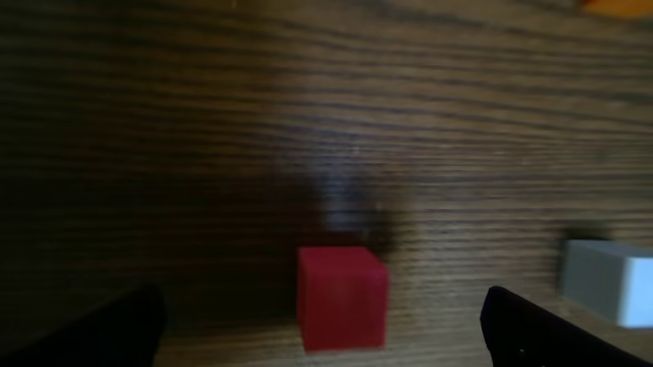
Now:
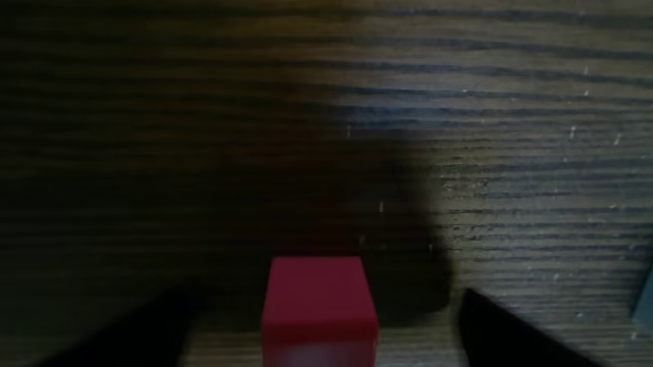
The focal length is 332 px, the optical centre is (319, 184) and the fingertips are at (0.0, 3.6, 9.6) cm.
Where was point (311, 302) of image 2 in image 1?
[338, 264]
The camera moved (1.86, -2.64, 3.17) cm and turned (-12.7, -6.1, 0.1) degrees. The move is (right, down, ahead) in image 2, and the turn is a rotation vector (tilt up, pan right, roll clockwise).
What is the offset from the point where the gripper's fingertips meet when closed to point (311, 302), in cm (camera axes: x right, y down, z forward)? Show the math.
Same point in image 1: (338, 264)
Lens distortion: small
Corrected for the turn = (338, 264) rotated by (12.7, 6.1, -0.1) degrees = (373, 189)
Disparity in y = 189 − 302 = -113 px
Pixels from centre = 189 − 184 = 5 px
Depth = (focal length × move down − pixels from centre × move ahead) / disparity = (332 × (-2.64) − 5 × 3.17) / (-113) = (-876.48 − 15.85) / (-113) = -892.33 / (-113) = 7.9 cm
Right of the camera = (x − centre x) × depth / focal length = (311 − 319) × 7.9 / 332 = -0.2 cm
Down from the camera = (y − centre y) × depth / focal length = (302 − 184) × 7.9 / 332 = 2.8 cm
Offset = (right, down, depth) − fingertips = (-0.2, 2.8, 7.9) − (0.0, 3.6, 9.6) = (-0.2, -0.8, -1.7) cm
Would the fingertips close on that exact spot? maybe
